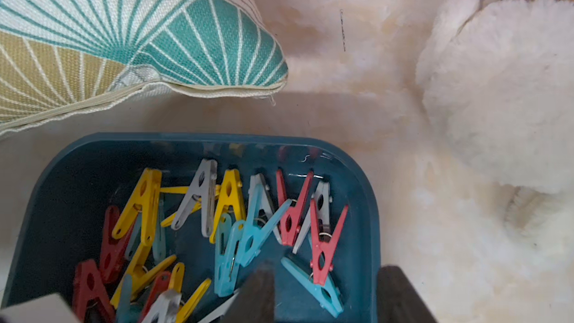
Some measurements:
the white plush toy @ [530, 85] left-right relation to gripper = right
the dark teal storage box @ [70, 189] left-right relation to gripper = left
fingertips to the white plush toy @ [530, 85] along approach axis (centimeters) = 9.5
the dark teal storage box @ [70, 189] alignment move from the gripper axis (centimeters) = 19.8 left, 6.6 down
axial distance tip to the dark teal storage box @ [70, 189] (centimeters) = 12.7
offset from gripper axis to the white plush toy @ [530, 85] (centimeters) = 11.2 right, 2.8 up
